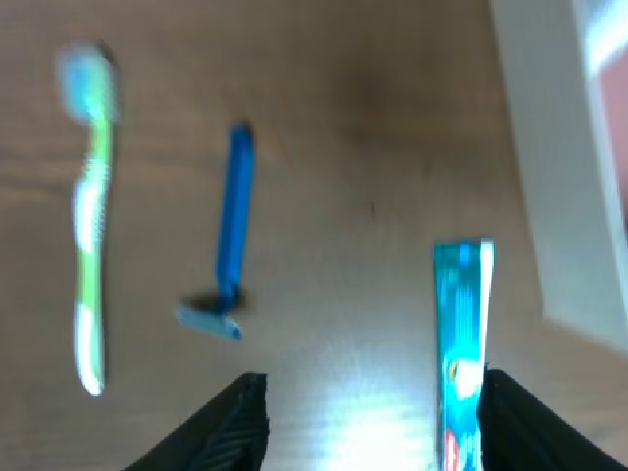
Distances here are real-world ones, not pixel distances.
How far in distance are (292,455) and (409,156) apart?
0.182 m

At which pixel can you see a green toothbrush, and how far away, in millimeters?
[93,218], 259 millimeters

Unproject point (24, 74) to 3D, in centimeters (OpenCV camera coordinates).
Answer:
(-16.6, -9.3, 27.3)

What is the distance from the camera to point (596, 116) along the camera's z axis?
0.142m

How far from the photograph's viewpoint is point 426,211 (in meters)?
0.240

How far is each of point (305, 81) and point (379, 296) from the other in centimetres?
12.9

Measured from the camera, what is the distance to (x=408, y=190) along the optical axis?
0.792 feet

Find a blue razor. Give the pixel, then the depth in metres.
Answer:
(233, 230), 0.248 metres

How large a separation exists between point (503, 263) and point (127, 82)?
238mm

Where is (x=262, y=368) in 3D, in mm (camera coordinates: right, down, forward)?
(-28, 75, 253)

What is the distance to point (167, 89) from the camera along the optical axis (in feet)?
0.856

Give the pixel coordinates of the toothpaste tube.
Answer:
(464, 351)

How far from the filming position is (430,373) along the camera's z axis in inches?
9.42

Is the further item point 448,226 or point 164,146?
point 164,146

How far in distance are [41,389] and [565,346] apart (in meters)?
0.303

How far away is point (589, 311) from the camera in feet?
0.572

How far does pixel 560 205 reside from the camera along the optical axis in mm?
185

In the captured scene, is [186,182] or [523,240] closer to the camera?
[523,240]

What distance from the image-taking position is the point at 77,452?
0.268 m

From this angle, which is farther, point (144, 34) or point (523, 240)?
point (144, 34)
